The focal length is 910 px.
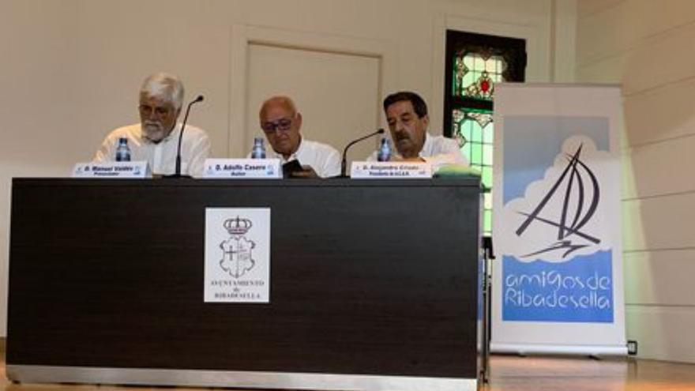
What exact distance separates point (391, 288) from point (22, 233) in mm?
1134

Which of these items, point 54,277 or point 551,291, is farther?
point 551,291

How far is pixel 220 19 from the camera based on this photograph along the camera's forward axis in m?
5.01

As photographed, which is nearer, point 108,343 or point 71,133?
point 108,343

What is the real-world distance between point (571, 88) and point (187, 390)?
3.10 m

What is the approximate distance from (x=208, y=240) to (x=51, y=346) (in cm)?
57

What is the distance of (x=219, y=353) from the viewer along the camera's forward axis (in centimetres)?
266

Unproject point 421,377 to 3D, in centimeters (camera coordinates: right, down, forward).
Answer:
(21, 52, 258)

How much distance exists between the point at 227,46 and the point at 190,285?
8.46ft

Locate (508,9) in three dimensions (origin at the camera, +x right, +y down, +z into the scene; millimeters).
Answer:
(990, -1148, 5617)

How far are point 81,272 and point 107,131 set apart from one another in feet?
7.11

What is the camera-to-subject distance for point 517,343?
15.6ft

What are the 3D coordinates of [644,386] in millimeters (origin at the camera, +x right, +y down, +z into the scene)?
(1064, 684, 3264)

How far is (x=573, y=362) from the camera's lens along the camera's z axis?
4.42 metres

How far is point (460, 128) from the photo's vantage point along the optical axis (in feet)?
18.3

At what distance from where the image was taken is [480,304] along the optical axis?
2674 millimetres

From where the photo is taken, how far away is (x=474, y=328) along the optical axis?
258cm

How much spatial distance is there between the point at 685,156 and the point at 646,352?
1064 millimetres

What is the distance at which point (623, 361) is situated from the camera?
4645mm

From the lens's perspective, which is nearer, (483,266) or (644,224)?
(483,266)

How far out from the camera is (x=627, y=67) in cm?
521
